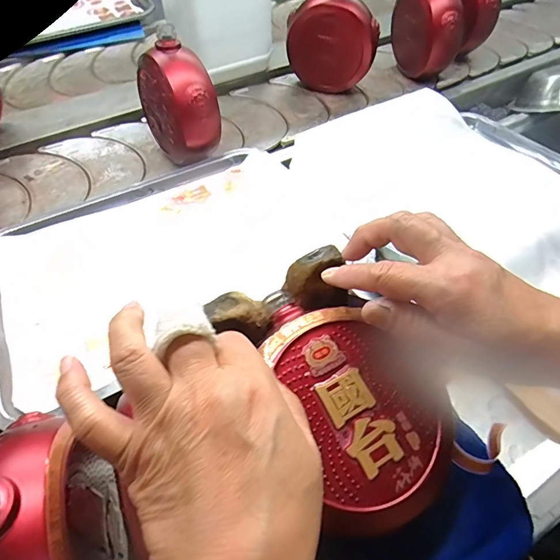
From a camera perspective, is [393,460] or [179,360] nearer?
[179,360]

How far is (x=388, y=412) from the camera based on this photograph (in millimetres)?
255

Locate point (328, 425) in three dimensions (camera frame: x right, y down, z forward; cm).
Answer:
(2.9, 8.6, 24.6)

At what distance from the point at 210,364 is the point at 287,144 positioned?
46.8 cm

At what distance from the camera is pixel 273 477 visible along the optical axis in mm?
164

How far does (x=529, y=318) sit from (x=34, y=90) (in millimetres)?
836

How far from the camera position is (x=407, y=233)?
0.247 metres

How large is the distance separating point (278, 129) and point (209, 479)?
57.2 centimetres

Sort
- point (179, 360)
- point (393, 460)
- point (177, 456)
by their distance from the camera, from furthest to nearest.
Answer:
point (393, 460)
point (179, 360)
point (177, 456)

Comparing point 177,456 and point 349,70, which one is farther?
point 349,70

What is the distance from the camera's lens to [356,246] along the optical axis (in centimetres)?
27.1

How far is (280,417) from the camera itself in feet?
0.591

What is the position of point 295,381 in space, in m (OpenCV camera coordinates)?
(0.010, 0.061, 0.253)

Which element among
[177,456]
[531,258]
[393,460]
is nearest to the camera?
[177,456]

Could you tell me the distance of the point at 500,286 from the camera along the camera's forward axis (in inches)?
8.56

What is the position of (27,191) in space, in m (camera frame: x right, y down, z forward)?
(-0.337, -0.118, 0.556)

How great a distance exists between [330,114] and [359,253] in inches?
18.13

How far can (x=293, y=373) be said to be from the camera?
0.254 meters

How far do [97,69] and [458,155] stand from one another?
66.8 centimetres

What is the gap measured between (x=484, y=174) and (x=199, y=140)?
437mm

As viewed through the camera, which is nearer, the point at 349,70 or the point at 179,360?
the point at 179,360

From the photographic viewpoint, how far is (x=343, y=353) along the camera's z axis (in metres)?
0.264

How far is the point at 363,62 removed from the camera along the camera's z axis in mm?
658
